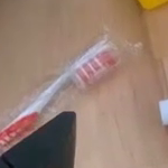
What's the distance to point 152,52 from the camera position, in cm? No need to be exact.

Around 25 cm.

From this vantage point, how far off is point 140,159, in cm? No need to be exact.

Around 22 cm.

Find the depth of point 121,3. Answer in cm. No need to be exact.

Around 28 cm.

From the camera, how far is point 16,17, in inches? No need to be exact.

Around 12 in.

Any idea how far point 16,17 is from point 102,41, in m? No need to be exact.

Around 0.08 m.

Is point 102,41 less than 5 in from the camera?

No.

